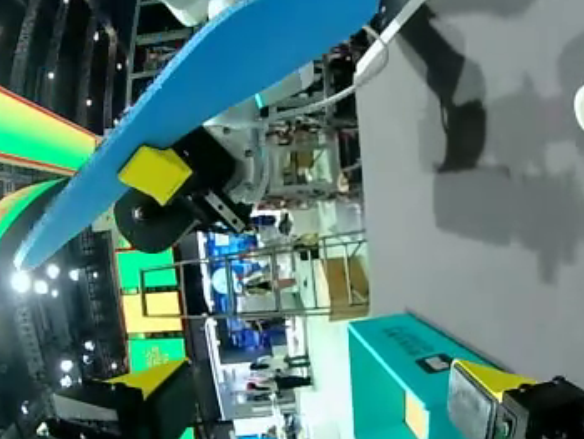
In terms of distance to the camera, between the point at [432, 105] and the point at [274, 364] the larger belongs to the point at [274, 364].
Of the point at [229, 411] and the point at [69, 164], the camera is closer to the point at [69, 164].
Measured in 3D, the distance from the point at [274, 364] to the point at [229, 411] is 4.2 feet.
Of the point at [129, 309] and the point at [578, 272], the camera is farther from the point at [129, 309].
